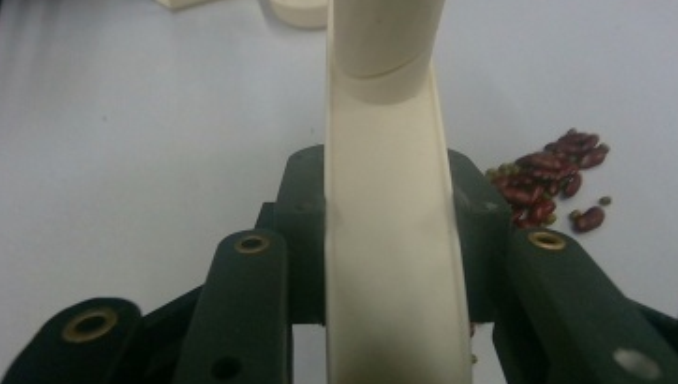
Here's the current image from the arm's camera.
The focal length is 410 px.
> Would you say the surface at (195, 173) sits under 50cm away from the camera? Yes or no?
yes
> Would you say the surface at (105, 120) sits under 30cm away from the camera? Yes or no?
yes
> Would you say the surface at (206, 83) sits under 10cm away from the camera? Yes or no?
no
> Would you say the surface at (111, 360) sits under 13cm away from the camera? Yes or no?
yes
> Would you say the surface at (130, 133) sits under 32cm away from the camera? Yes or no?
yes
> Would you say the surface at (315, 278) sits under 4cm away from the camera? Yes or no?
no
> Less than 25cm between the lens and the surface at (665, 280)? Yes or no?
yes
